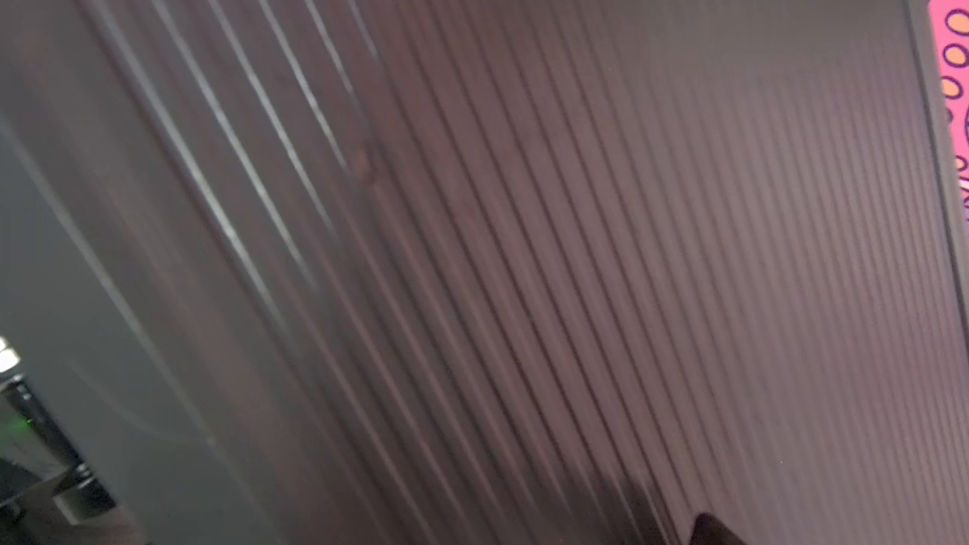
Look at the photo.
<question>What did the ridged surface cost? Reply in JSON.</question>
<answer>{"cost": null, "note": "can't tell from the photo"}</answer>
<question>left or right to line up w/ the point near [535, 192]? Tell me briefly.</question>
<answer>From what I can see, right.</answer>
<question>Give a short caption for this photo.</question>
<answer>Close-up of a grey ridged surface</answer>
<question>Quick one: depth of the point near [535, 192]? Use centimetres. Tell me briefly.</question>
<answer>Estimated at 8.0 cm.</answer>
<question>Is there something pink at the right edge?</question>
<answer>Yes, a bright pink patterned item shows at the upper right edge.</answer>
